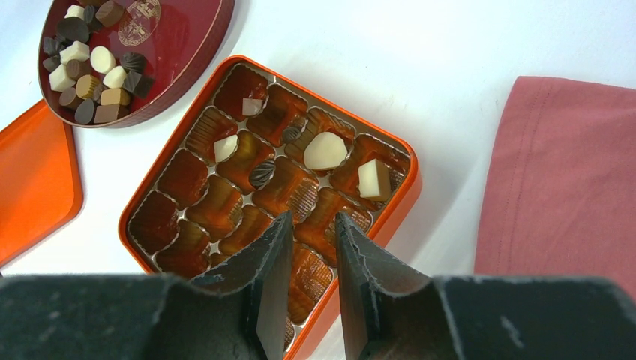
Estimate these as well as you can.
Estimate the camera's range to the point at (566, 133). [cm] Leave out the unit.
21.5
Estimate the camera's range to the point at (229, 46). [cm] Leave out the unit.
34.5
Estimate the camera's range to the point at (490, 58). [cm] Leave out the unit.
24.8
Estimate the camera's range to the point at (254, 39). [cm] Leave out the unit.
33.5
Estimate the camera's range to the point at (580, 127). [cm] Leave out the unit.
21.2
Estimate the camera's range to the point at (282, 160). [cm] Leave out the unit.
24.7
